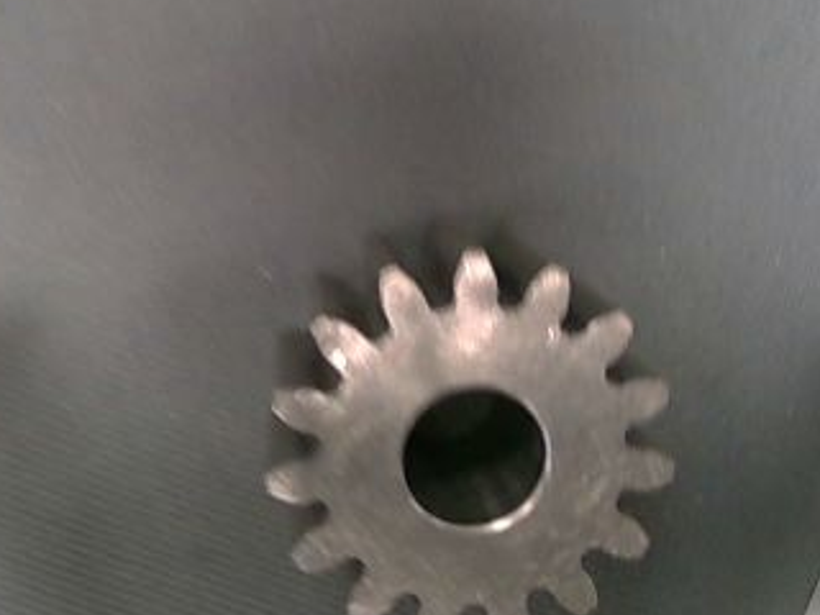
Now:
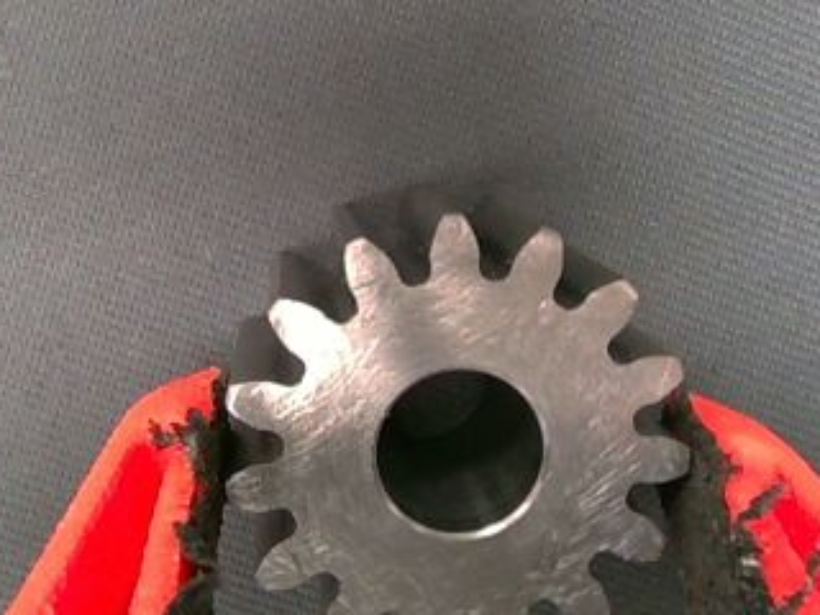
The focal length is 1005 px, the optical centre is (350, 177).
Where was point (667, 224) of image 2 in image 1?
[674, 255]
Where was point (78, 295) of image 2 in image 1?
[150, 308]
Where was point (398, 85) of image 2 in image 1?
[439, 128]
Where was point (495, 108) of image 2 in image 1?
[525, 150]
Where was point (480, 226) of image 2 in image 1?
[497, 258]
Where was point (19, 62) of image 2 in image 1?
[104, 101]
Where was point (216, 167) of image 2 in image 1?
[276, 197]
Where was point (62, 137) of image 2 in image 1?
[141, 167]
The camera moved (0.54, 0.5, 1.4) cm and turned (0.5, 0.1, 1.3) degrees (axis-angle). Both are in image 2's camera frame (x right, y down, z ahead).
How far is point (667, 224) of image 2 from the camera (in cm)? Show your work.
Match in image 1: (674, 255)
Lens distortion: small
Without the rotation = (674, 255) rotated by (-0.5, -0.1, -1.3) degrees = (674, 256)
Disparity in y = 256 − 224 = 32 px
Pixels from centre = 256 − 177 = 79 px
Depth = (focal length × move down − pixels from centre × move ahead) / disparity = (1005 × 0.5 − 79 × 1.4) / 32 = (502.5 − 110.6) / 32 = 391.9 / 32 = 12.2 cm
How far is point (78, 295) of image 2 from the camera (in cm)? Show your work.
Match in image 1: (150, 308)
Lens distortion: small
Without the rotation = (150, 308) rotated by (-0.5, -0.1, -1.3) degrees = (151, 322)
Disparity in x = 151 − 78 = 73 px
Pixels from centre = 151 − 350 = -199 px
Depth = (focal length × move right − pixels from centre × move ahead) / disparity = (1005 × 0.54 − (-199) × 1.4) / 73 = (542.7 − (-278.6)) / 73 = 821.3 / 73 = 11.3 cm
